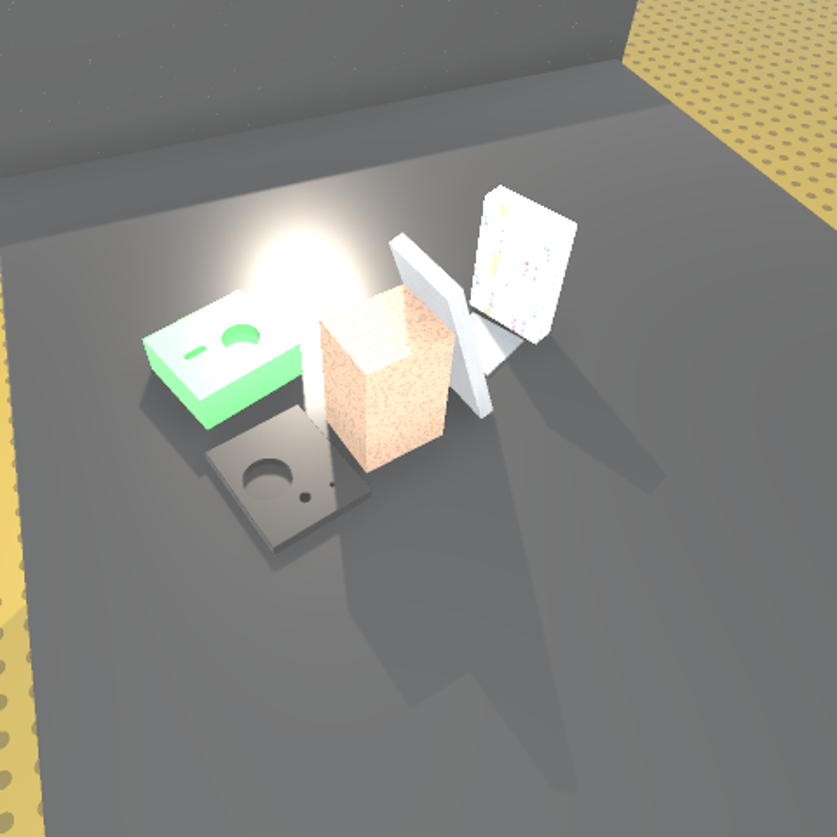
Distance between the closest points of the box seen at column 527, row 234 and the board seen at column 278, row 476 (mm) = 200
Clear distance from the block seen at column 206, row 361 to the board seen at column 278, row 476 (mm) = 27
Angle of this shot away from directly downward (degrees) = 40
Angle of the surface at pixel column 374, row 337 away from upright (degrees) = 90
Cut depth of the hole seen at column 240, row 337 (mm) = 10
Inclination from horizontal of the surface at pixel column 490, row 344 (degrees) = 0
